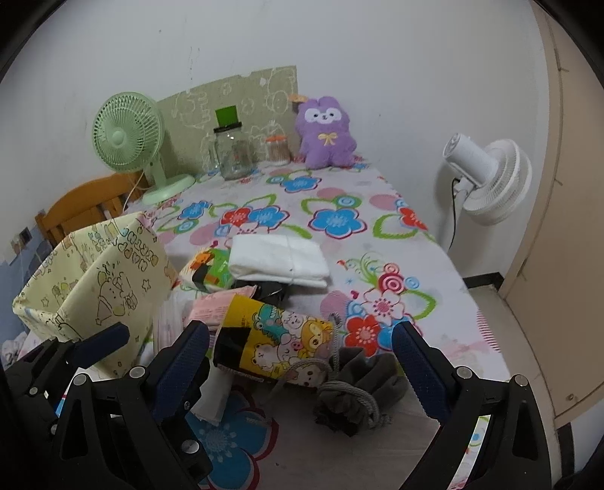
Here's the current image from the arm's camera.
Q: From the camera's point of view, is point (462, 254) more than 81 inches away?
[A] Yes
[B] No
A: B
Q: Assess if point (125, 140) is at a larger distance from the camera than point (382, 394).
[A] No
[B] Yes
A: B
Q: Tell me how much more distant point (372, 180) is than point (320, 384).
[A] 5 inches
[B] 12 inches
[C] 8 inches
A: B
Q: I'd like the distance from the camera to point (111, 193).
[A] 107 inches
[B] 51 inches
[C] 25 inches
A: C
